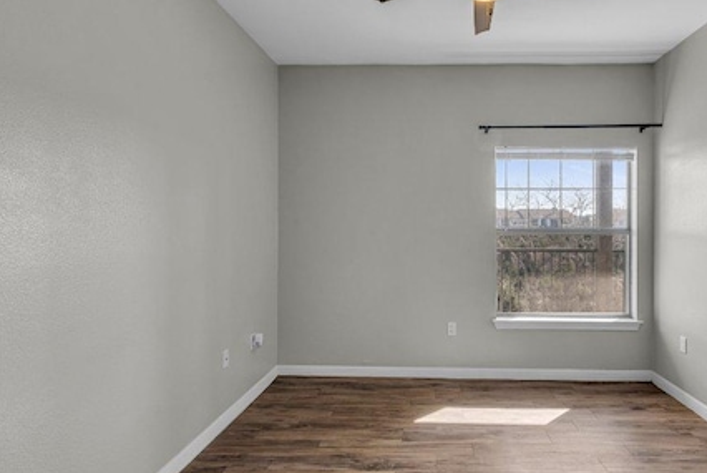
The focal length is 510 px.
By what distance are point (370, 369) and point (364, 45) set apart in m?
2.61

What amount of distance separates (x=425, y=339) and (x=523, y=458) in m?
1.59

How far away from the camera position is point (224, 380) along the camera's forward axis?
344cm

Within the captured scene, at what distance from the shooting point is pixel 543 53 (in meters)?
3.83

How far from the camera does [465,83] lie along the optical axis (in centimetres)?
418

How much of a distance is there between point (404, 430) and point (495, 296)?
1481 mm

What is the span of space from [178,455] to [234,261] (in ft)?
4.05

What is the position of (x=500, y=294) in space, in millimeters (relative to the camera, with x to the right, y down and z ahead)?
(1268, 497, 4256)

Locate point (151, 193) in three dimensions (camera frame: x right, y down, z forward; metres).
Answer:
(-0.94, -0.21, 2.56)

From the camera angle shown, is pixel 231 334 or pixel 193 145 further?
pixel 231 334

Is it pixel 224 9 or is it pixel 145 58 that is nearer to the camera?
pixel 145 58

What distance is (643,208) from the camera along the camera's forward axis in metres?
3.97

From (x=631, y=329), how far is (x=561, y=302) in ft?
1.95

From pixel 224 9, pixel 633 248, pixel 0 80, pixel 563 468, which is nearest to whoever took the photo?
pixel 0 80

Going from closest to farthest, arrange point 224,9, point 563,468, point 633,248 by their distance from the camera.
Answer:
point 563,468, point 224,9, point 633,248

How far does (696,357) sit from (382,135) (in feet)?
9.56

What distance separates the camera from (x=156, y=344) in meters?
2.61

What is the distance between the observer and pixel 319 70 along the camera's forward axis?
437cm

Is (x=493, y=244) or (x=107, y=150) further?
(x=493, y=244)

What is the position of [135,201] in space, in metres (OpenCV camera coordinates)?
(-0.96, -0.16, 2.42)

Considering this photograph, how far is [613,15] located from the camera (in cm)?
308

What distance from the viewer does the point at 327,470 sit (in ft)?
9.11

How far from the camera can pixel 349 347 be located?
14.4 feet
